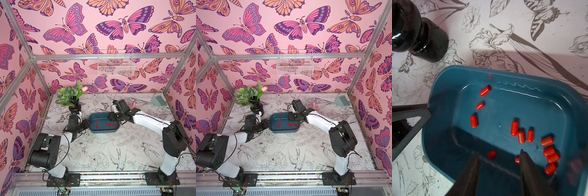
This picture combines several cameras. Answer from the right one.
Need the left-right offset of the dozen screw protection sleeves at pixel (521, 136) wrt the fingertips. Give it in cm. right by 3.6 centimetres
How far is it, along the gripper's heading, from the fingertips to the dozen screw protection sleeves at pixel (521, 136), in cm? 7.6 centimetres
